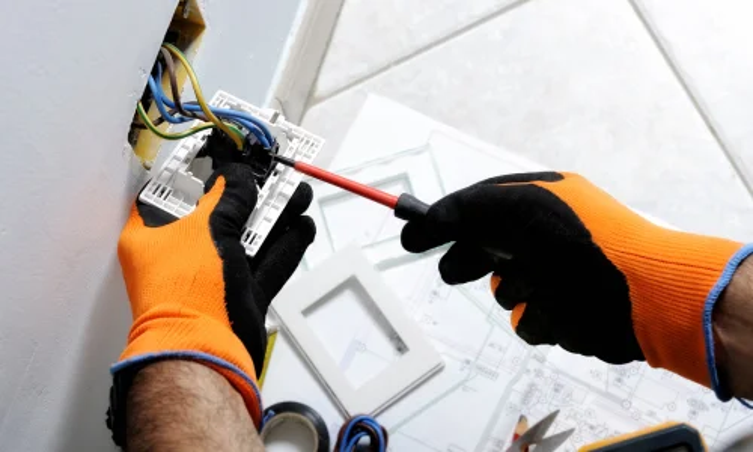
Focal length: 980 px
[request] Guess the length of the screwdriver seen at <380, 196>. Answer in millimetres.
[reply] 187
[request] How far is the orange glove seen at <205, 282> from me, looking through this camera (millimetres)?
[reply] 680
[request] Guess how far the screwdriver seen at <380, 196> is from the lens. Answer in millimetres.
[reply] 715
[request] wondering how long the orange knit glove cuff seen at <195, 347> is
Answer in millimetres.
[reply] 89
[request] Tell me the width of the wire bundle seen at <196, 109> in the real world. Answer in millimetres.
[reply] 36
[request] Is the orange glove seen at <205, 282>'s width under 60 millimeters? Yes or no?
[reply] No.
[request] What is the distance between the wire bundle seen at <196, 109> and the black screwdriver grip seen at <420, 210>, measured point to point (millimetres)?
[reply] 176
